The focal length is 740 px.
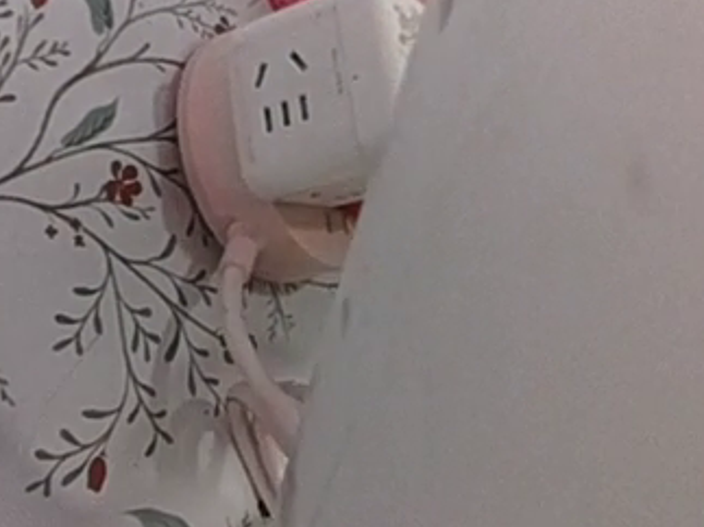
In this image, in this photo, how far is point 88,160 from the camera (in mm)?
221

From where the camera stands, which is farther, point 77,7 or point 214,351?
point 214,351

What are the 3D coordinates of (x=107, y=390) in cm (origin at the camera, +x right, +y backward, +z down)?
(-7.4, -21.5, 3.8)

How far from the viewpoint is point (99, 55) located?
0.750ft

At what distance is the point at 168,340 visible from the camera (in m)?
0.240

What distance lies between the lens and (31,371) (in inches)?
7.61

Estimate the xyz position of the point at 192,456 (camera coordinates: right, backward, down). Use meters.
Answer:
(-0.054, -0.240, 0.064)

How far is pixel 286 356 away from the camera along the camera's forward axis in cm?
29.1

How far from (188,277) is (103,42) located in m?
0.085

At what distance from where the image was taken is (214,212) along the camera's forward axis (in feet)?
0.821

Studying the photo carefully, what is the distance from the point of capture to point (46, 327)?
7.89 inches

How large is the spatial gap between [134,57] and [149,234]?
61mm

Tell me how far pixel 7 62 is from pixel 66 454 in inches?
4.53

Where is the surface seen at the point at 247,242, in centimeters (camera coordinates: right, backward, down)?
(-3.5, -25.0, -0.7)

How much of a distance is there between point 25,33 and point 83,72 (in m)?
0.025

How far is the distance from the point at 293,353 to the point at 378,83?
127 mm

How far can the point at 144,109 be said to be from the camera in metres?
0.244

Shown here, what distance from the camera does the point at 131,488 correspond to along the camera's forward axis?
0.710ft

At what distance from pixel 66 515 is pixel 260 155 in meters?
0.123
